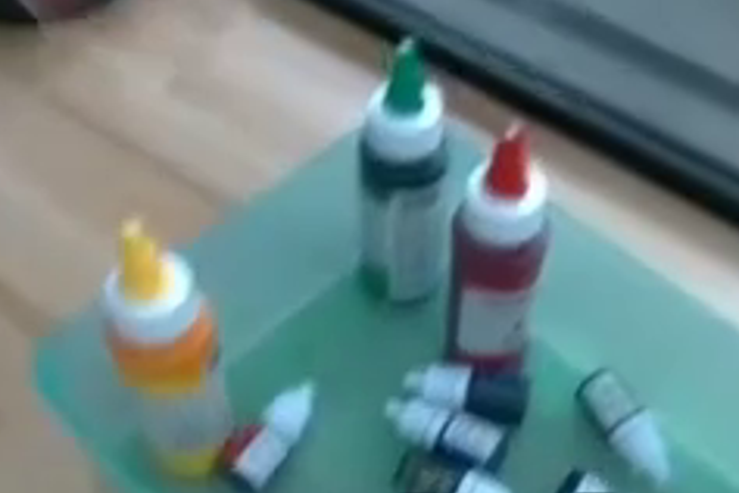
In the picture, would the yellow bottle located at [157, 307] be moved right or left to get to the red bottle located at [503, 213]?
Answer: right
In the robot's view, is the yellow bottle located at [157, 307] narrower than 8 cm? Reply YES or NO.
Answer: YES
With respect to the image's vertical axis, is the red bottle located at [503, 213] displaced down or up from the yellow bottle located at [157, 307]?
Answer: up
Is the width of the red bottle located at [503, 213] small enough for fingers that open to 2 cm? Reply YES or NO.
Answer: NO
